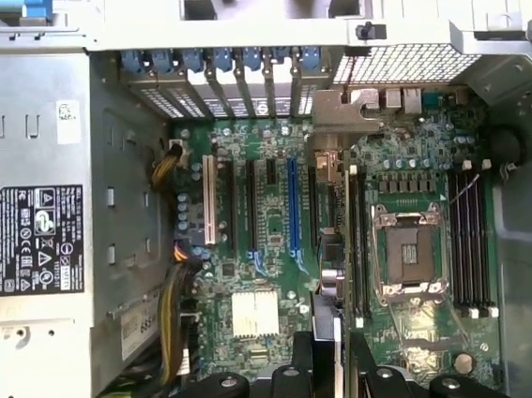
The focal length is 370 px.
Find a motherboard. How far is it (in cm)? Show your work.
Location: (378, 225)
Edges: (174, 252), (493, 237)
Size in pixels = sqrt((493 - 174)**2 + (252 - 237)**2) = 319 px
Physical size ~ 31.6 cm
Depth = focal length * physical size / size in pixels = 370 * 31.6 / 319 = 36.7 cm
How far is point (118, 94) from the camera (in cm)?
26.1
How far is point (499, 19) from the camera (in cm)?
24.9
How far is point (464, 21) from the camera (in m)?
0.413
